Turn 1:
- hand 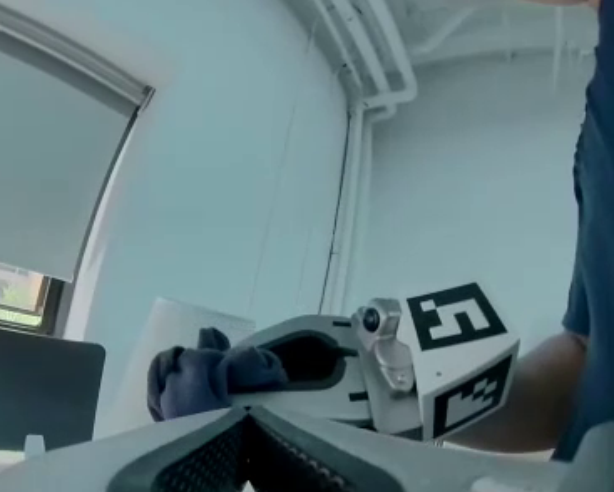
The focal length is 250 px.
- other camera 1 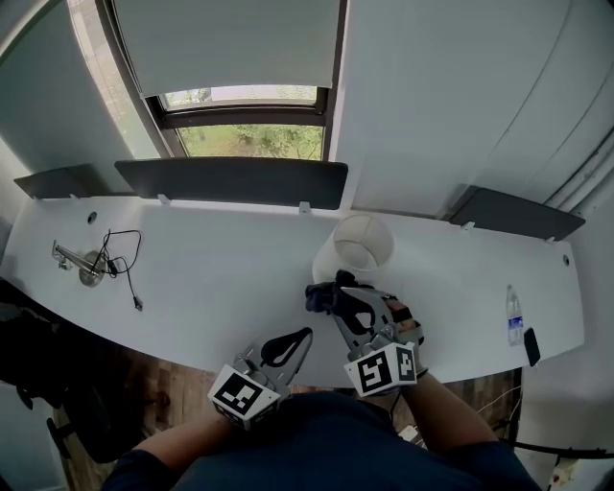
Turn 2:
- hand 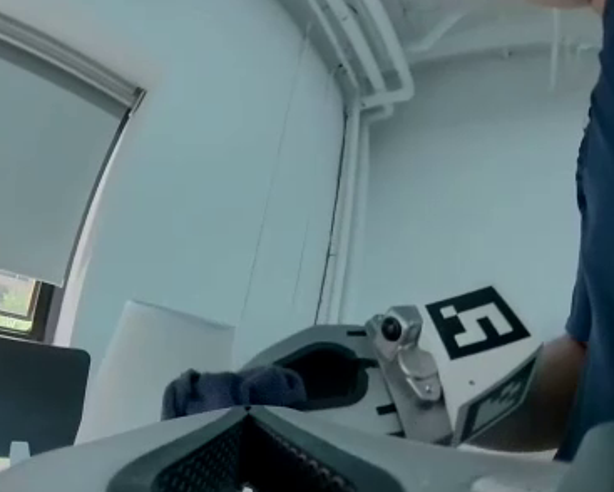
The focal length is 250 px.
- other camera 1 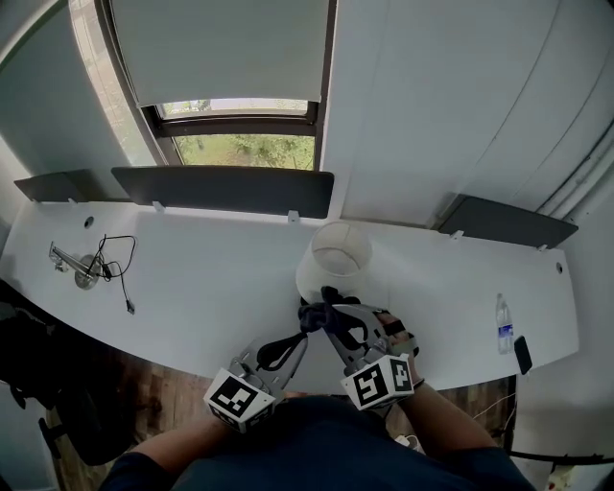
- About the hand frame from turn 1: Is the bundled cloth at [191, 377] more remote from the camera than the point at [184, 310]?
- No.
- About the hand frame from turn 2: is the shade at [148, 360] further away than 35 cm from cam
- No.
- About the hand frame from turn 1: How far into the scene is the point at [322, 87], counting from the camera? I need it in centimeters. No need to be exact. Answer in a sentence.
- The point at [322, 87] is at a depth of 138 cm.
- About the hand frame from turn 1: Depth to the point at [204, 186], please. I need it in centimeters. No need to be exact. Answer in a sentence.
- The distance between the lens and the point at [204, 186] is 72 cm.
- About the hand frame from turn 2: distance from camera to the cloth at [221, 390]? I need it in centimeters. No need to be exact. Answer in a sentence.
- The depth at the cloth at [221, 390] is 11 cm.
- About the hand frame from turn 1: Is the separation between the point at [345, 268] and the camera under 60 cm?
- No.
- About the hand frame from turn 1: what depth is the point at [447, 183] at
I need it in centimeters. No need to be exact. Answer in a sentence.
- Measured from the camera, the point at [447, 183] is 145 cm away.
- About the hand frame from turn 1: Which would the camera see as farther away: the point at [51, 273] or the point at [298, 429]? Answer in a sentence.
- Between the point at [51, 273] and the point at [298, 429], the more distant from the lens is the point at [51, 273].
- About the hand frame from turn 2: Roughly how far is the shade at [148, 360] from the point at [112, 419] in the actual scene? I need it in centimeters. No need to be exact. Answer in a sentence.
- distance from the shade at [148, 360] to the point at [112, 419] is roughly 6 cm
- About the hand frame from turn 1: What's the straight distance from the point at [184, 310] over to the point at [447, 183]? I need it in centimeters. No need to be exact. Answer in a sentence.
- The segment joining the point at [184, 310] and the point at [447, 183] has a length of 162 cm.
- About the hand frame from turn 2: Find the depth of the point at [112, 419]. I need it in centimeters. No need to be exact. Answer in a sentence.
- The depth at the point at [112, 419] is 14 cm.
